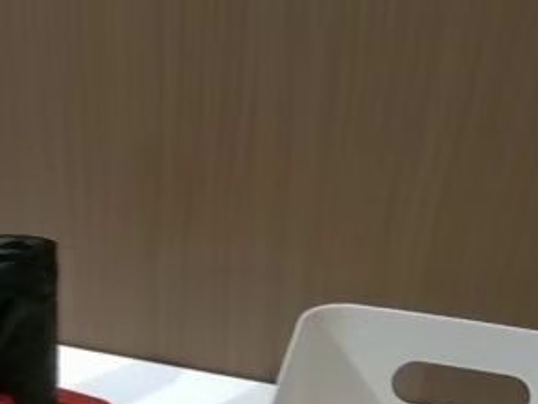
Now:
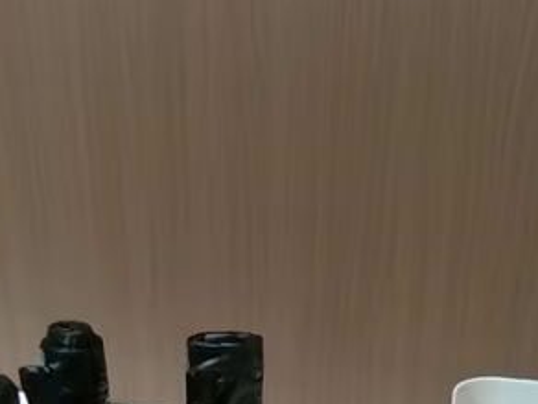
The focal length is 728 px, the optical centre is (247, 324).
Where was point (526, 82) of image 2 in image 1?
out of view
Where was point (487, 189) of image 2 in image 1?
[362, 79]
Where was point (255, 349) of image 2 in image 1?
[43, 259]
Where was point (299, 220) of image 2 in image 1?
[144, 108]
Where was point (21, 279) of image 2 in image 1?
out of view
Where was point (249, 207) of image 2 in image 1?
[86, 89]
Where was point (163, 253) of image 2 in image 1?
out of view
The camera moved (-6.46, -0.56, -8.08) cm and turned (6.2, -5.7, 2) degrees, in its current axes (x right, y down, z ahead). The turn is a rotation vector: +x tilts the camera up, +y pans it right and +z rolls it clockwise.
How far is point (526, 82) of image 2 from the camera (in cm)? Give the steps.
Same point in image 1: out of view, so can't triangulate
Depth ≈ 49.6 cm
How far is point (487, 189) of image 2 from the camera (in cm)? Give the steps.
Same point in image 1: (362, 79)
Lens distortion: small
Without the rotation = (362, 79) rotated by (-6.2, 5.7, -2) degrees = (426, 155)
Parallax in x = 426 − 487 = -61 px
Pixels from centre = 426 − 247 = 179 px
Depth = (focal length × move right − pixels from centre × move ahead) / parallax = (728 × (-6.46) − 179 × (-8.08)) / (-61) = (-4702.88 − (-1446.32)) / (-61) = -3256.56 / (-61) = 53.4 cm
